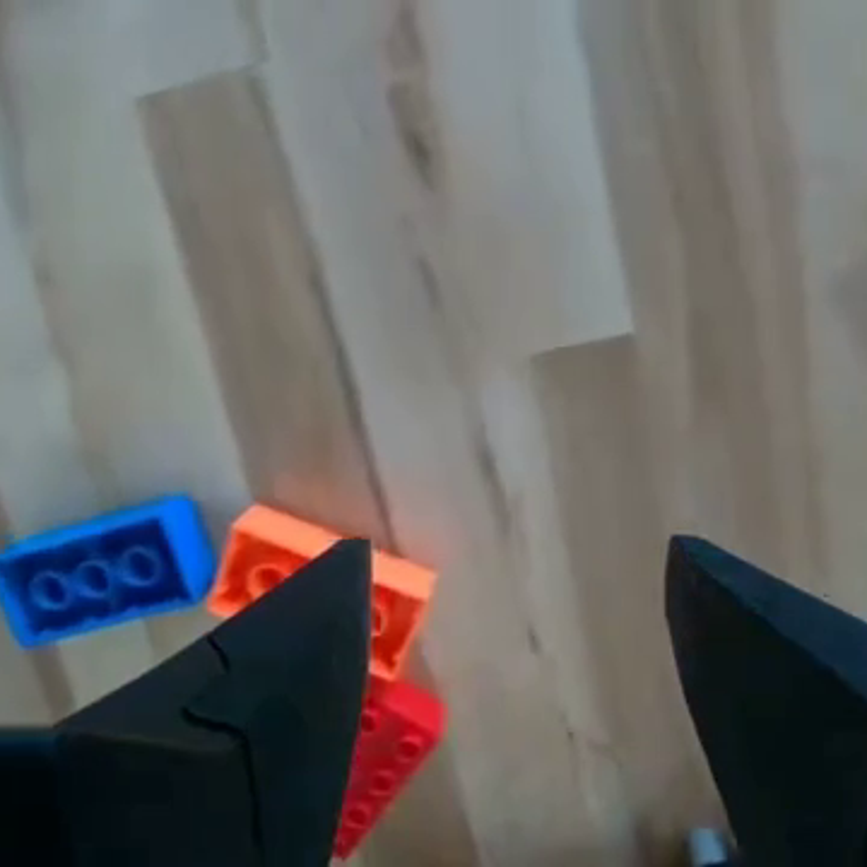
If a scanner bar swept this photo starting at its right side, which would it pass over later, the red block at (403, 709) or the blue block at (97, 574)?
(A) the red block
(B) the blue block
=> B
If the blue block at (97, 574) is to end up where the red block at (403, 709) is now, must it go left or right in the camera view?
(A) left
(B) right
=> B
Reading the image line by line, starting at the top like a page of text, which of the red block at (403, 709) or the blue block at (97, 574) comes later?
(A) the red block
(B) the blue block
=> A
